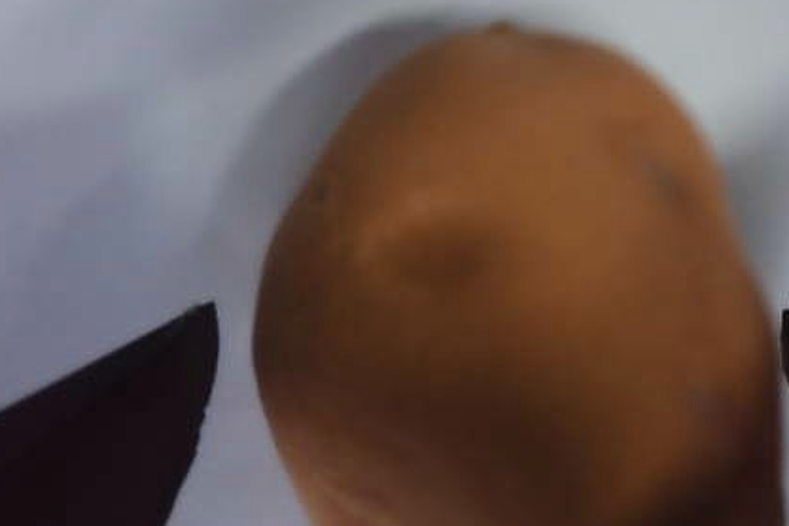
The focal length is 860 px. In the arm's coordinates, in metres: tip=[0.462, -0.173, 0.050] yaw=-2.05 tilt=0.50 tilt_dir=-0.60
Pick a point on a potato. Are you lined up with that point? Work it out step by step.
Potato: pixel (519, 328)
Where the gripper would land: (503, 330)
Error right in the image ≈ 0.000 m
Error up in the image ≈ 0.001 m
Image right, in the arm's axes = (cos(yaw), sin(yaw)) = (cos(-2.05), sin(-2.05)) = (-0.461, -0.887)
Image up, in the arm's axes = (-sin(yaw), cos(yaw)) = (0.887, -0.461)
Move = error right × image right + error up × image up = 0.000 × (-0.461, -0.887) + 0.001 × (0.887, -0.461) = (0.001, 0.000) m
Target = tip + move = (0.462, -0.173) + (0.001, 0.000) = (0.463, -0.173) m
Length of the move = √(0.001² + 0.000²) = 0.001 m
Lined up (within 0.02 m)? 0.001 < 0.02, so yes
